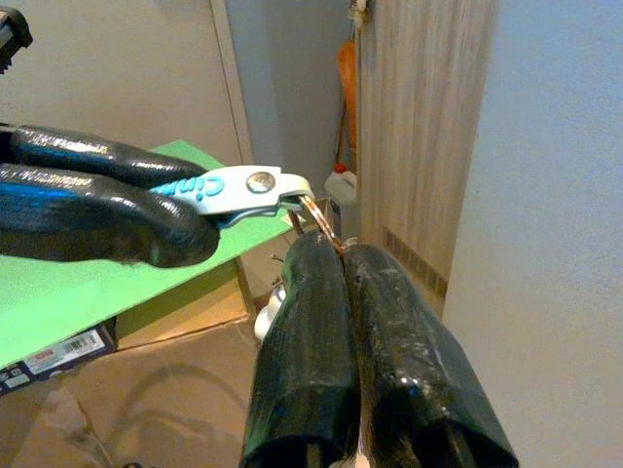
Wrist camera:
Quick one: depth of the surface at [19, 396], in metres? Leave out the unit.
0.483
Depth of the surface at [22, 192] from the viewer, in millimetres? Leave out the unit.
92
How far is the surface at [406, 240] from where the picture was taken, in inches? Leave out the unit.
36.5
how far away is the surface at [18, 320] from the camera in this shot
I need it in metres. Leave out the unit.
0.463
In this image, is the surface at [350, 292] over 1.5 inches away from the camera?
Yes
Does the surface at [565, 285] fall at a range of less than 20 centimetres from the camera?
No
